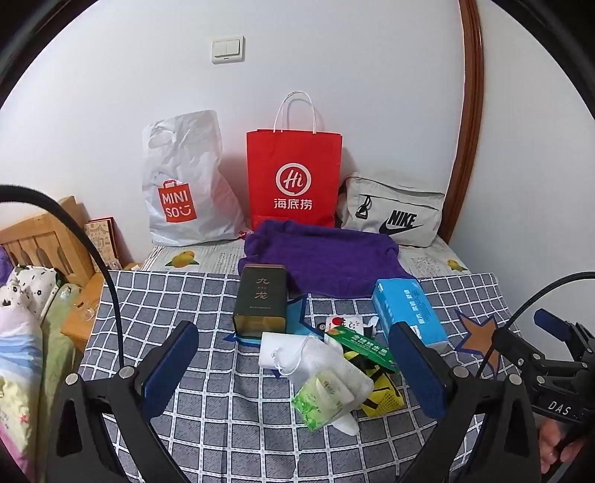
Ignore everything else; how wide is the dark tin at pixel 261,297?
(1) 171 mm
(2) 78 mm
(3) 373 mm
2
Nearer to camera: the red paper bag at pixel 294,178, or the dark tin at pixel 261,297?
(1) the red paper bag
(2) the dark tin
2
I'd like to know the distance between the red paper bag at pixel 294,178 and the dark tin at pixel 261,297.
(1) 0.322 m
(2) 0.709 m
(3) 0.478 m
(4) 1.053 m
1
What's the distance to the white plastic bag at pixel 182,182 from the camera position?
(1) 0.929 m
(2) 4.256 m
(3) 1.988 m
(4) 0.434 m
4
